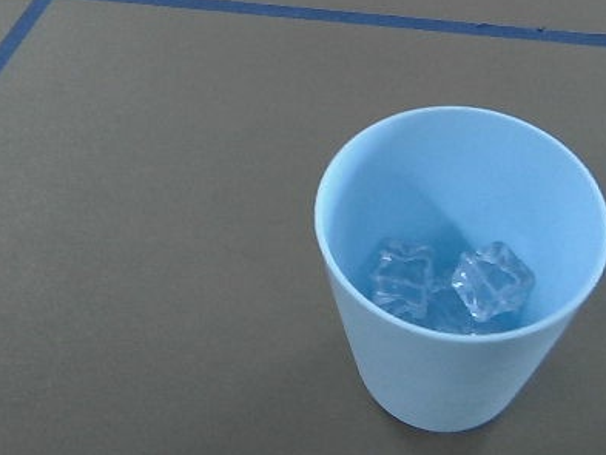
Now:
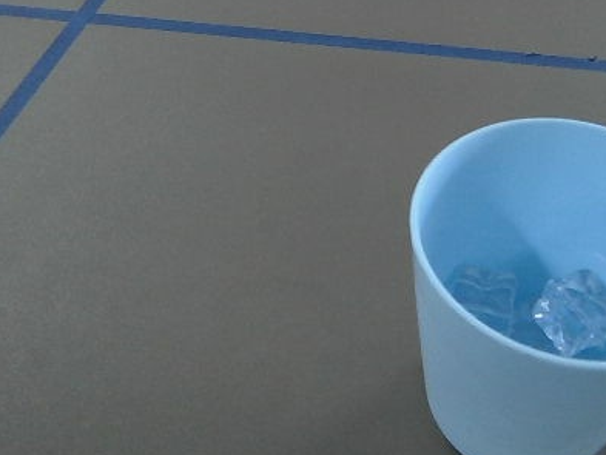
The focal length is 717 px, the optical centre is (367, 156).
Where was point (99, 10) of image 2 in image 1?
out of view
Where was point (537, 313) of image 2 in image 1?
[455, 282]
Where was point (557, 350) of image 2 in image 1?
[469, 318]
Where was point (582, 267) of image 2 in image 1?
[496, 240]
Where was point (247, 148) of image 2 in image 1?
[204, 121]
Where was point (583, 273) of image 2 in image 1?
[497, 245]
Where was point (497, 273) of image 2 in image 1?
[418, 246]
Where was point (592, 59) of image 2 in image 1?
[542, 29]
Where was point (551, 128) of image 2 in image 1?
[459, 117]
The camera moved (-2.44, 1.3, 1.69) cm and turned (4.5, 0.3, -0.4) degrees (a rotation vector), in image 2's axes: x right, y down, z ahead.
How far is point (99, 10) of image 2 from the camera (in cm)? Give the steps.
Same point in image 1: out of view, so can't triangulate
Depth ≈ 39.0 cm
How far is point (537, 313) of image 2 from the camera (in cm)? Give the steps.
Same point in image 1: (455, 282)
Lens distortion: small
With the camera's turn undone = (455, 282) rotated by (-4.5, -0.3, 0.4) degrees = (452, 342)
Parallax in x = 452 - 537 = -85 px
Pixels from centre = 452 - 367 = 85 px
Depth = (focal length × move right - pixels from centre × move ahead) / parallax = (717 × (-2.44) - 85 × 1.69) / (-85) = (-1749.48 - 143.65) / (-85) = -1893.13 / (-85) = 22.3 cm
